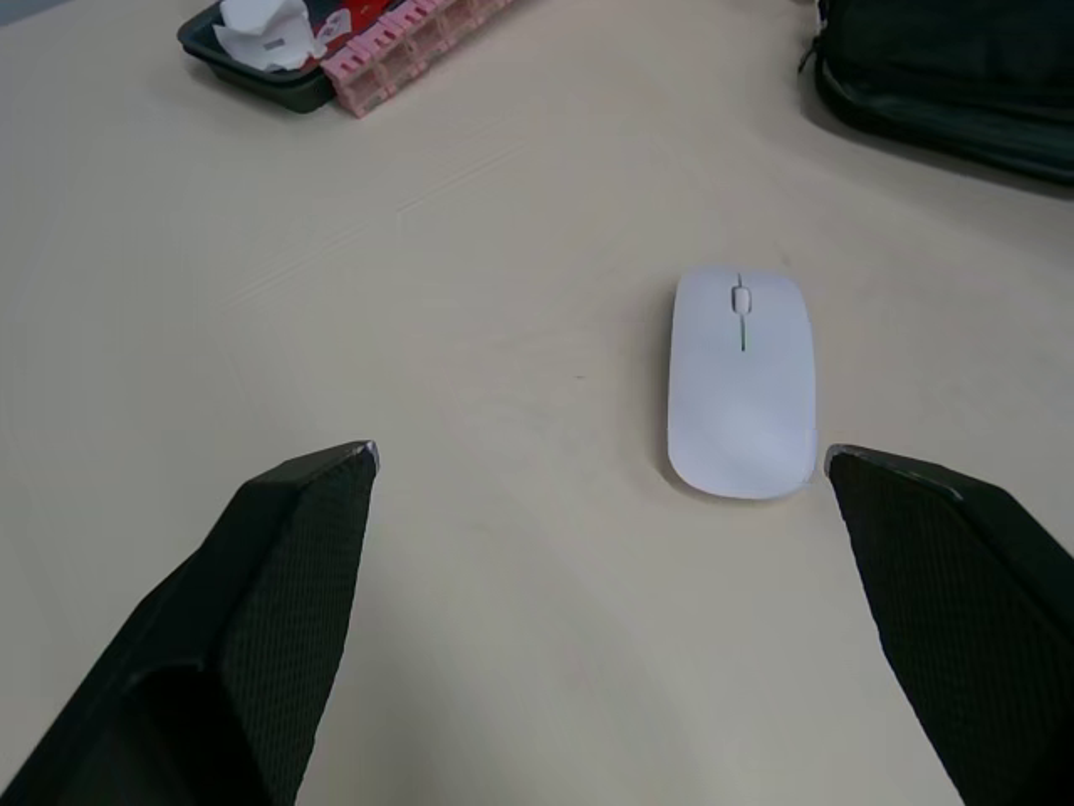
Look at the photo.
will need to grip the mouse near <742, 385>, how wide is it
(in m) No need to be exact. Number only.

0.06

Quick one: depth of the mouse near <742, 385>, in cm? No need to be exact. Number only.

26

